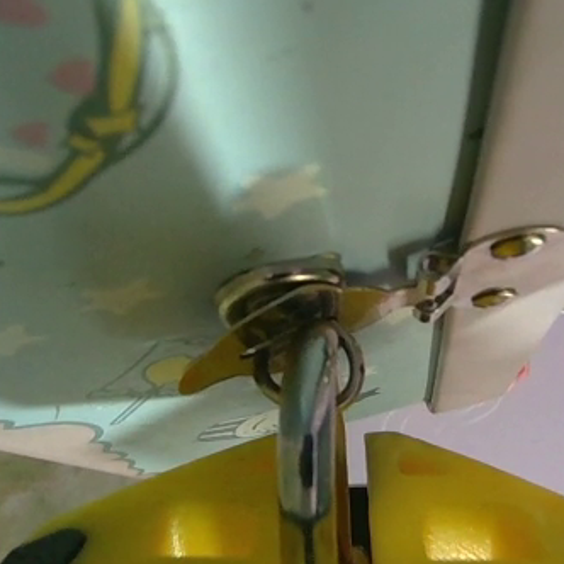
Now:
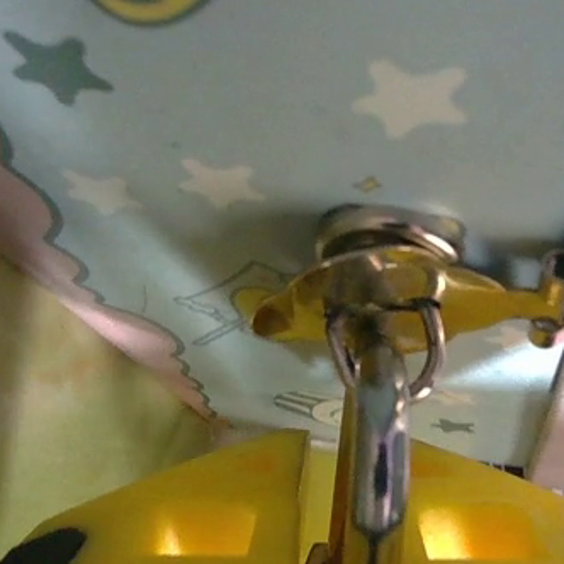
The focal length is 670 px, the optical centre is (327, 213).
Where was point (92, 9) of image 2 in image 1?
moved
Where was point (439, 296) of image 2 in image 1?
moved
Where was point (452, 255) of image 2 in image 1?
moved
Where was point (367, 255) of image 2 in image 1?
moved
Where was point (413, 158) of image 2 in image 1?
moved
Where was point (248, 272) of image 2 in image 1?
moved
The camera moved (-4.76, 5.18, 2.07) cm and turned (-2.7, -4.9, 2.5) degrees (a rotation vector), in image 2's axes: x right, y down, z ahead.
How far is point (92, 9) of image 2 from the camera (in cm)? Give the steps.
Same point in image 1: it moved, so can't triangulate
Estimated depth: about 4.1 cm
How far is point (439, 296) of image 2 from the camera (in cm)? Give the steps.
Same point in image 1: it moved, so can't triangulate
Estimated depth: about 6.0 cm
